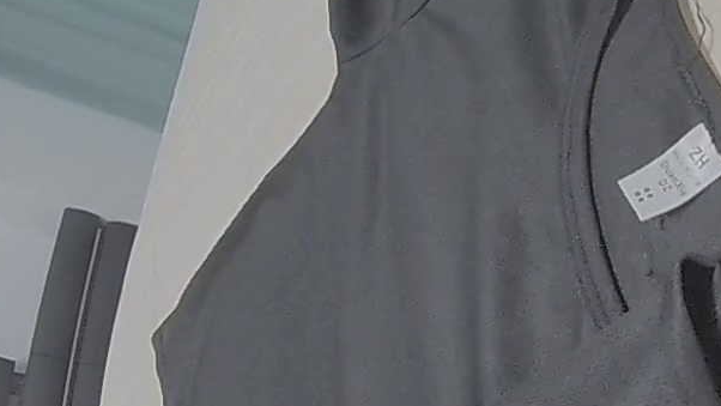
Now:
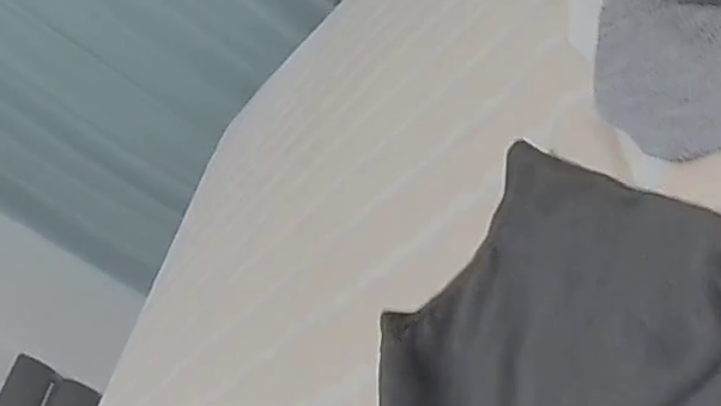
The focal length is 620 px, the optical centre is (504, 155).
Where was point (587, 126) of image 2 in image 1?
out of view
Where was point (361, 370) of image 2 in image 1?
[327, 31]
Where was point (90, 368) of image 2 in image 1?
[127, 206]
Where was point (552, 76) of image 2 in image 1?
out of view
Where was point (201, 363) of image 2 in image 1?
[223, 104]
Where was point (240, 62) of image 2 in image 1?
out of view
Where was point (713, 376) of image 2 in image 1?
out of view
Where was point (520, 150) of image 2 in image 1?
out of view
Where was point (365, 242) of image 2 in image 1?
out of view
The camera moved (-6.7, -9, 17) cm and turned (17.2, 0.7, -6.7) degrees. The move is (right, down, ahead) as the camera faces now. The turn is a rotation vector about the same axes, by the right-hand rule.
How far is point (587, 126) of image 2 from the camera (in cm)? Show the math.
In image 1: out of view, so can't triangulate
Depth by eye ≈ 31.2 cm
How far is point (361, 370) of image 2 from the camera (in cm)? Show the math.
In image 1: (327, 31)
Lens distortion: too large to triangulate
Depth by eye ≈ 33.7 cm
